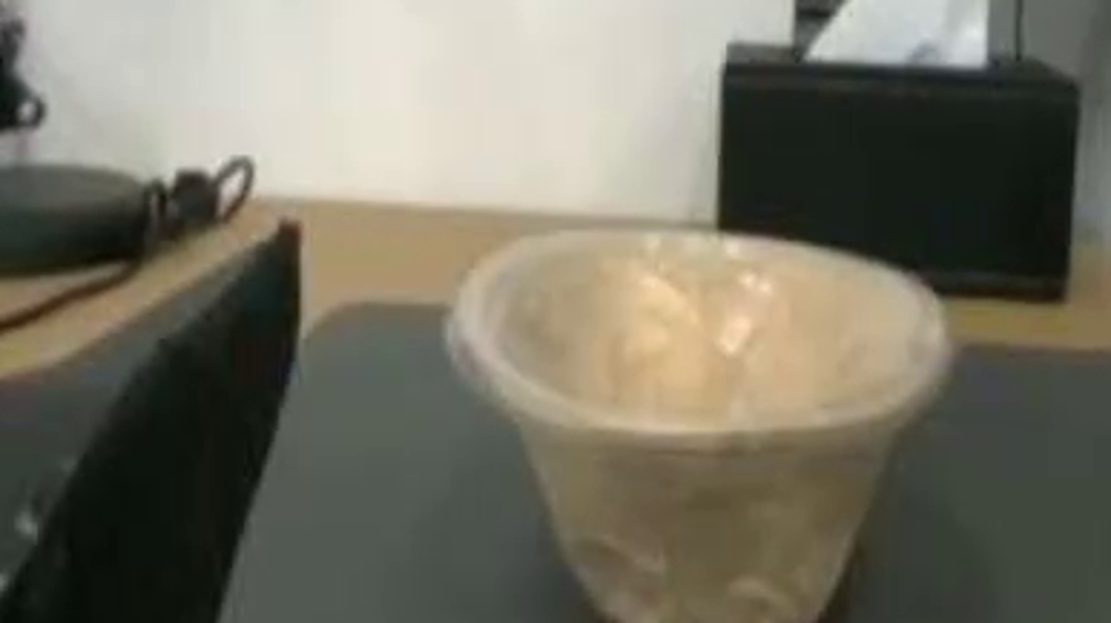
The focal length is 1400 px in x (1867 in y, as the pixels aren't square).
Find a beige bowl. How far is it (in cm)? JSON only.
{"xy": [730, 469], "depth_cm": 35.2}
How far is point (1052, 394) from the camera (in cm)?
61.6
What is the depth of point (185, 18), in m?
0.943
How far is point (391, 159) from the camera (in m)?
0.948
